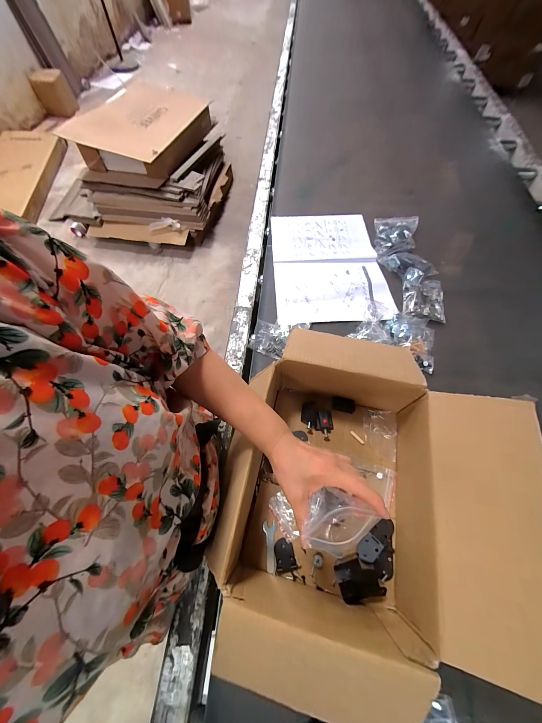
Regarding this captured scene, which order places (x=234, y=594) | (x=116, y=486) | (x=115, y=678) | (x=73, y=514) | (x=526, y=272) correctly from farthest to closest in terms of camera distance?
(x=115, y=678), (x=526, y=272), (x=234, y=594), (x=116, y=486), (x=73, y=514)

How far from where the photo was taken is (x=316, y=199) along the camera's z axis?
1121 millimetres

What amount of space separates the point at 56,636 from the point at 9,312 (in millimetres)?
191

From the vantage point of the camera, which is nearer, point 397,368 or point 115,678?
point 397,368

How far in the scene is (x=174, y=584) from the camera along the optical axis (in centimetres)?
30.0

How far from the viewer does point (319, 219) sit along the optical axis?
2.705 feet

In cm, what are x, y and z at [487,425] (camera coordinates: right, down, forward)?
(31.5, 9.4, 37.0)

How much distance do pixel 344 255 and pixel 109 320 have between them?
0.669 meters

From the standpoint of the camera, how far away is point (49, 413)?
0.155 metres

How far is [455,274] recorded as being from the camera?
0.726 meters

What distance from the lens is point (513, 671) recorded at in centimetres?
24.7

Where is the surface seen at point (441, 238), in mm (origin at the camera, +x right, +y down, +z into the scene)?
(531, -381, 788)

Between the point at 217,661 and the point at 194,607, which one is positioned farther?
the point at 194,607

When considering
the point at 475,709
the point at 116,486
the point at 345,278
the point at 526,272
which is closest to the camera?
the point at 116,486

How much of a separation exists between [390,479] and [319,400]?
0.184 m

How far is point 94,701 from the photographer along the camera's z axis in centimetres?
96.2

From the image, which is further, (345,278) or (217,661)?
(345,278)

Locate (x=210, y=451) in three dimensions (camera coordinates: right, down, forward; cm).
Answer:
(-8.9, 13.0, 36.9)

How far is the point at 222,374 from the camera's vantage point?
0.345 m

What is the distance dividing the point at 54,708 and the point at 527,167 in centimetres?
178.9

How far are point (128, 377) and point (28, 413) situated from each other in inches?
2.94

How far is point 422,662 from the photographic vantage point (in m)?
0.264

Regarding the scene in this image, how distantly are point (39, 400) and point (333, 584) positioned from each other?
0.447m
